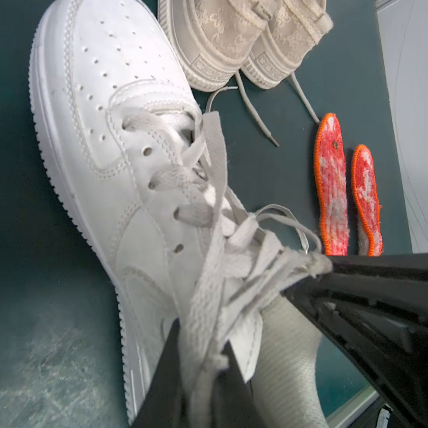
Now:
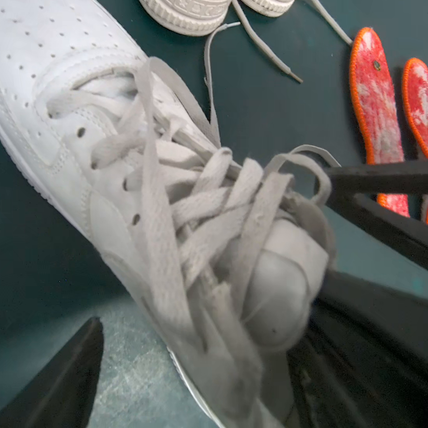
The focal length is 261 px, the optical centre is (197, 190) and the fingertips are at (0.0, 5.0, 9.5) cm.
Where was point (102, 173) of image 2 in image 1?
[157, 195]
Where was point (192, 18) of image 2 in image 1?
[204, 78]
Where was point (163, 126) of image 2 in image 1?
[206, 172]
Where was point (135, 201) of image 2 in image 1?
[182, 231]
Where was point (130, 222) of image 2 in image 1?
[172, 248]
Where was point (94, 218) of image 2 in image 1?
[130, 232]
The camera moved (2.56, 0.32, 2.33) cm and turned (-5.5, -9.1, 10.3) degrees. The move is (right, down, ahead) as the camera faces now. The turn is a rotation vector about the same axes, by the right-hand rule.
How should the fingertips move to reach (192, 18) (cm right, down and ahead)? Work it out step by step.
Same point in image 1: (204, 78)
Lens distortion: small
With the camera's turn undone = (204, 78) rotated by (5.5, 9.1, -10.3) degrees = (223, 42)
Shift in x = 223 − 192 = 31 px
Pixels from centre = 223 − 197 = 26 px
Depth = (focal length × move right − pixels from centre × move ahead) ÷ shift = (261 × 2.56 − 26 × 2.33) ÷ 31 = (668.16 − 60.58) ÷ 31 = 607.58 ÷ 31 = 19.6 cm
Right of the camera ≈ -0.3 cm
Down from the camera ≈ -12.1 cm
Offset = (right, down, depth) − fingertips = (-0.3, -12.1, 19.6) − (0.0, 5.0, 9.5) = (-0.3, -17.1, 10.1) cm
Would the fingertips close on that exact spot? no
